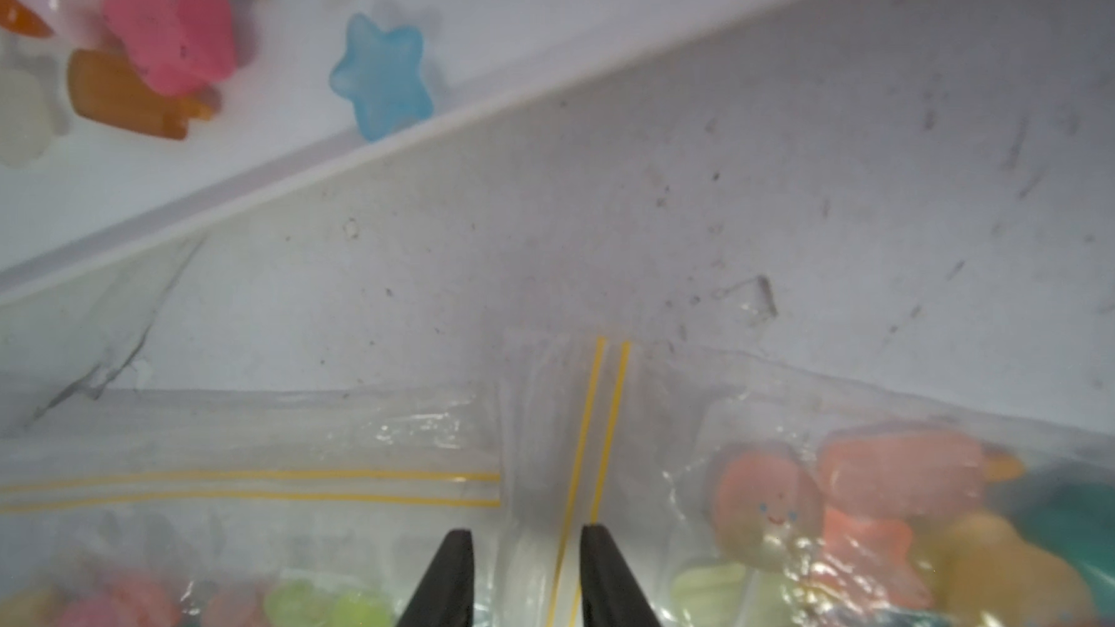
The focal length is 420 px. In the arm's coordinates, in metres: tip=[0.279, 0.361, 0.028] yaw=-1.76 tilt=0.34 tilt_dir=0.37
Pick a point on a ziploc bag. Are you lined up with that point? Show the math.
Ziploc bag: pixel (198, 542)
Where the gripper would land: (532, 520)
Offset right in the picture ≈ -0.096 m
Offset up in the picture ≈ -0.016 m
Picture right, in the arm's axes = (cos(yaw), sin(yaw)) = (cos(-1.76), sin(-1.76)) = (-0.188, -0.982)
Picture up, in the arm's axes = (-sin(yaw), cos(yaw)) = (0.982, -0.188)
Move = offset right * picture right + offset up * picture up = -0.096 * (-0.188, -0.982) + (-0.016) * (0.982, -0.188) = (0.002, 0.097) m
New position = tip + move = (0.279, 0.361) + (0.002, 0.097) = (0.281, 0.458) m
Distance to move = sqrt(0.002^2 + 0.097^2) = 0.097 m
Lined up (within 0.02 m)? 0.097 >= 0.02, so no
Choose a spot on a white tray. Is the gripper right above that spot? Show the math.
White tray: pixel (532, 18)
Where the gripper would land: (532, 520)
Offset right in the picture ≈ -0.001 m
Offset up in the picture ≈ 0.104 m
Picture right, in the arm's axes = (cos(yaw), sin(yaw)) = (cos(-1.76), sin(-1.76)) = (-0.188, -0.982)
Picture up, in the arm's axes = (-sin(yaw), cos(yaw)) = (0.982, -0.188)
Move = offset right * picture right + offset up * picture up = -0.001 * (-0.188, -0.982) + 0.104 * (0.982, -0.188) = (0.102, -0.019) m
New position = tip + move = (0.279, 0.361) + (0.102, -0.019) = (0.381, 0.342) m
Distance to move = sqrt(0.102^2 + (-0.019)^2) = 0.104 m
Lined up (within 0.02 m)? 0.104 >= 0.02, so no
